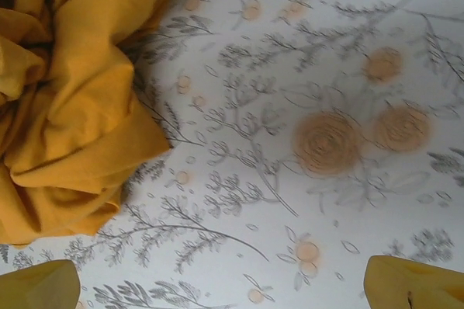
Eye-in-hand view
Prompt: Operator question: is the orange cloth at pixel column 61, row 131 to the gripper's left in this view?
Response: Yes

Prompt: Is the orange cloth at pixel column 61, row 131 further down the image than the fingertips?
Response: No

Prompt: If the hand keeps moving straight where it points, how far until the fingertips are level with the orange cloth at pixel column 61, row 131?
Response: 11.3 cm

